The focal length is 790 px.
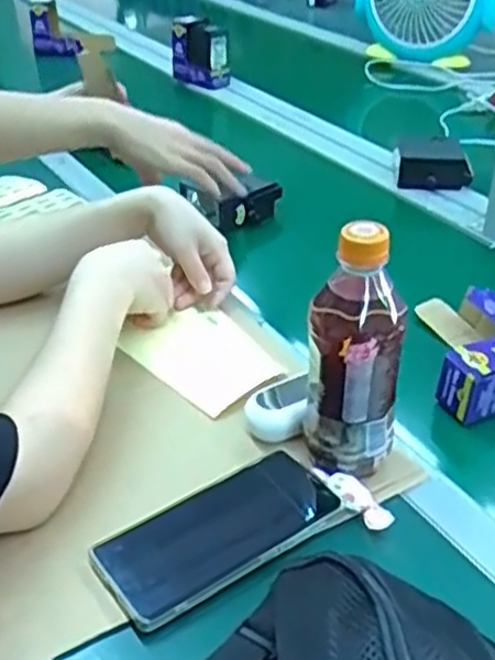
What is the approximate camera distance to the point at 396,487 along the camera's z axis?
570 mm

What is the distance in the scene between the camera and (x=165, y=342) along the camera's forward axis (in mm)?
746

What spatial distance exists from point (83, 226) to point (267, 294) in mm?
347

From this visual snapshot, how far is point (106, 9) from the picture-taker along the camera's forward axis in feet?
7.83

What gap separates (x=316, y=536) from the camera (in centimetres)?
52.6

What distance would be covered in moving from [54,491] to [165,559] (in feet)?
0.30

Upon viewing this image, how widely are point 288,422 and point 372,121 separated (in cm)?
104.2

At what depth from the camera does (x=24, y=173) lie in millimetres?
963

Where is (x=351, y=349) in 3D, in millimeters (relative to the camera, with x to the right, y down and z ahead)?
(66, 12, 502)

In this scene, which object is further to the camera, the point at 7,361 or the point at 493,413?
the point at 7,361

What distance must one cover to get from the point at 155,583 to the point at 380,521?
0.16 m

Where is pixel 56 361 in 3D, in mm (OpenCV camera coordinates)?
(-132, 22, 541)

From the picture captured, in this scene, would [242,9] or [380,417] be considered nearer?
[380,417]

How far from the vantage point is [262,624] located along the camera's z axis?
46.0cm

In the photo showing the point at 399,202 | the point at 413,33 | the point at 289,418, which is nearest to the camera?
the point at 289,418

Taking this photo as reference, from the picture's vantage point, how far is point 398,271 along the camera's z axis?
1016 millimetres

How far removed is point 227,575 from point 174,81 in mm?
1070

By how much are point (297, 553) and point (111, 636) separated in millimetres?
130

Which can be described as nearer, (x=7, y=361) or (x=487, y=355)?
(x=487, y=355)

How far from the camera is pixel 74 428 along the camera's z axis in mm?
540

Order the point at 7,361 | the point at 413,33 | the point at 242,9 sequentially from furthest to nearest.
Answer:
the point at 242,9
the point at 413,33
the point at 7,361

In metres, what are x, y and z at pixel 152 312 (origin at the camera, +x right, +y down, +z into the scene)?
(-0.085, -0.015, 0.706)

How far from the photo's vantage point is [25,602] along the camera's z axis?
49.5cm
